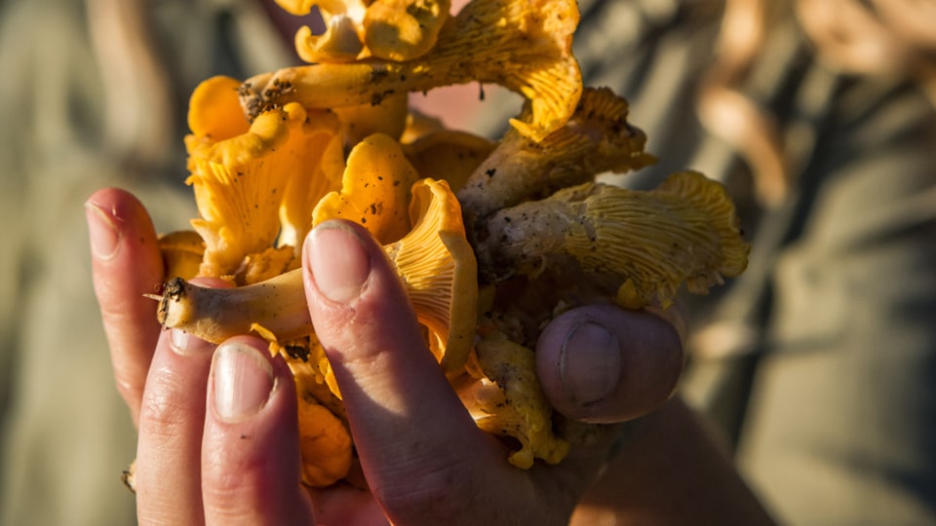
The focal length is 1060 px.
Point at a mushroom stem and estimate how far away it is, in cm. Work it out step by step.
Position in the image: (237, 308)
Edge pixels: (157, 310), (307, 308)
Size in pixels = sqrt((307 - 157)^2 + (310 - 308)^2) = 150 px
Physical size: about 2.9 cm
Depth = focal length * physical size / size in pixels = 1060 * 2.9 / 150 = 20.5 cm
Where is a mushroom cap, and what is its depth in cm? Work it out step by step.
Position in the image: (439, 272)
Edge pixels: (425, 180), (454, 371)
Size in pixels = sqrt((454 - 425)^2 + (371 - 180)^2) = 193 px
Physical size: about 3.8 cm
Depth = focal length * physical size / size in pixels = 1060 * 3.8 / 193 = 20.9 cm
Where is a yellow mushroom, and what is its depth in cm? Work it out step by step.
Position in the image: (412, 258)
Edge pixels: (161, 322), (474, 264)
Size in pixels = sqrt((474 - 161)^2 + (322 - 264)^2) = 318 px
Physical size: about 6.2 cm
Depth = focal length * physical size / size in pixels = 1060 * 6.2 / 318 = 20.7 cm
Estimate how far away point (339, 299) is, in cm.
19.6
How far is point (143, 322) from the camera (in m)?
0.261
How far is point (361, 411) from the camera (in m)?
0.202
